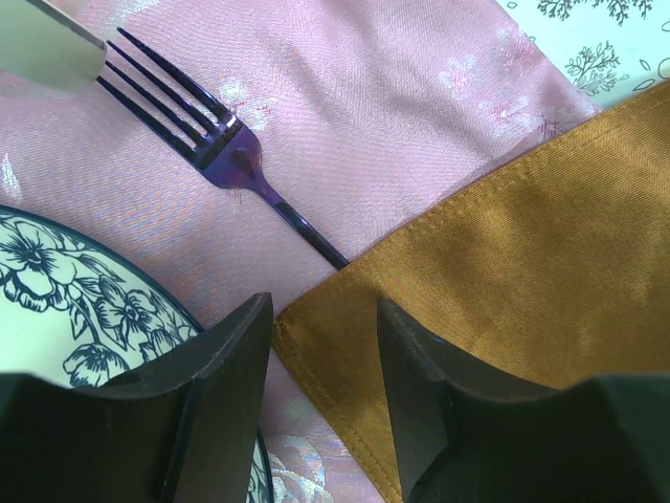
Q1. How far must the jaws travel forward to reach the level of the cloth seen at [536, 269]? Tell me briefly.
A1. Close to 0.9 cm.

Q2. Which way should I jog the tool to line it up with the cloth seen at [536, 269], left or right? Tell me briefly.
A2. Hmm, right.

